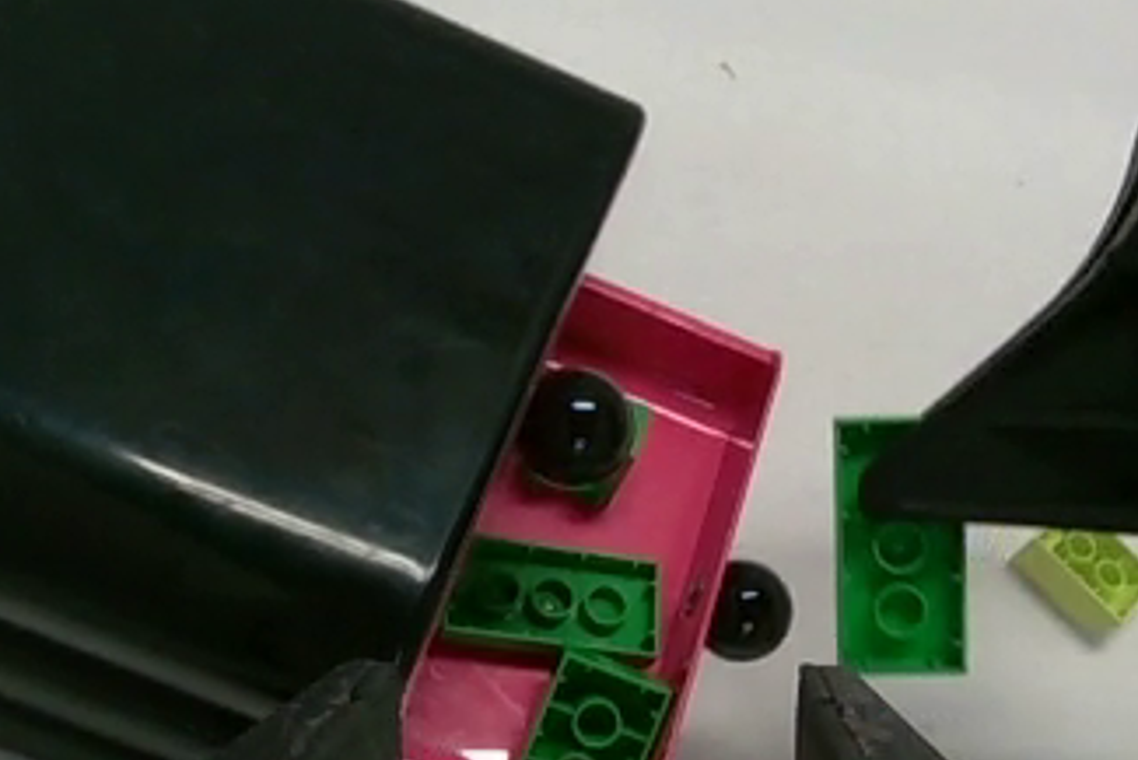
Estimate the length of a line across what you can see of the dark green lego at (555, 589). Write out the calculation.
Actual span ~ 2.9 cm
Opposite edges: (549, 645), (560, 547)
Span in pixels = sqrt((560 - 549)**2 + (645 - 547)**2) = 99 px
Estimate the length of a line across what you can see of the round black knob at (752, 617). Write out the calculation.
Actual span ~ 2.8 cm
Opposite edges: (739, 659), (767, 569)
Span in pixels = sqrt((767 - 739)**2 + (659 - 569)**2) = 94 px
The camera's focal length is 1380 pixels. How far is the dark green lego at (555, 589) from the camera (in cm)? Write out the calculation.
Distance from the camera = focal length * actual span / span in pixels = 1380 * 2.9 / 99 = 40.4 cm
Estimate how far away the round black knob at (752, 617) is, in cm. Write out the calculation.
Distance from the camera = focal length * actual span / span in pixels = 1380 * 2.8 / 94 = 41.1 cm
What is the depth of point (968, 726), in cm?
52.1
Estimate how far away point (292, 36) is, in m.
0.34
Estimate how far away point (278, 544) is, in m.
0.28
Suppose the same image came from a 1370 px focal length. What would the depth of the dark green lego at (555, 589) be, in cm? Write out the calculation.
Distance from the camera = focal length * actual span / span in pixels = 1370 * 2.9 / 99 = 40.1 cm
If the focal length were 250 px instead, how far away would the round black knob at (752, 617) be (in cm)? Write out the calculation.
Distance from the camera = focal length * actual span / span in pixels = 250 * 2.8 / 94 = 7.4 cm
